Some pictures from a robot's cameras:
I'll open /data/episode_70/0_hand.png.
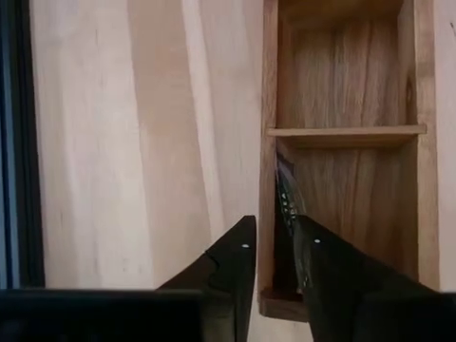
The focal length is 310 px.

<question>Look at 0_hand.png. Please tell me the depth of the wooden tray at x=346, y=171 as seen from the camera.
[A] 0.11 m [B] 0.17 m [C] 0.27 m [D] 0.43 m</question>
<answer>B</answer>
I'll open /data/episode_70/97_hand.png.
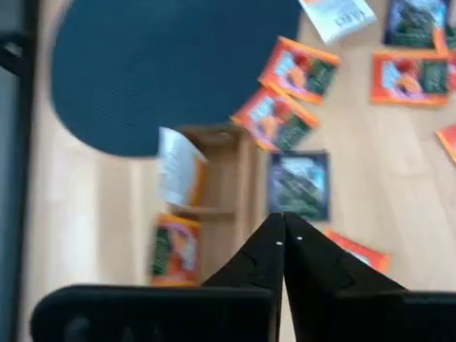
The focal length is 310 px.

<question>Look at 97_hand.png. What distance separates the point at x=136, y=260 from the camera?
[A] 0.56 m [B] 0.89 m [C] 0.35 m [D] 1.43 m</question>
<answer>C</answer>
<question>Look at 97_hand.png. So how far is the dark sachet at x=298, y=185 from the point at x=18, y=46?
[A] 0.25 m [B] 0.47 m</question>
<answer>B</answer>
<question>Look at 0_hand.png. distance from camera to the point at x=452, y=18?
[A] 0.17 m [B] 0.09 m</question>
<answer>A</answer>
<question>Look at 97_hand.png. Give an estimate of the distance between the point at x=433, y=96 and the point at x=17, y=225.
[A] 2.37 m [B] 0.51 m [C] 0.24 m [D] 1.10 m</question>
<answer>B</answer>
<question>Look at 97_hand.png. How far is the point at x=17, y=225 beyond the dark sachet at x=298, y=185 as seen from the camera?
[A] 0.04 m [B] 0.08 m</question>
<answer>B</answer>
